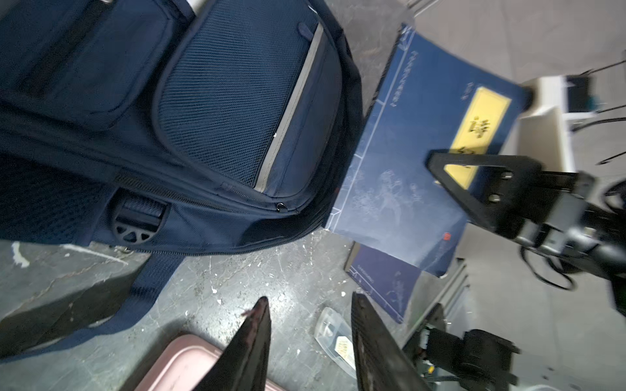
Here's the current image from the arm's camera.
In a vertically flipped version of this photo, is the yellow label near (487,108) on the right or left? right
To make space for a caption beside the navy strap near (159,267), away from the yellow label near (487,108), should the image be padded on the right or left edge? left
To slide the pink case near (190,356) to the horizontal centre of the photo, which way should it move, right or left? right
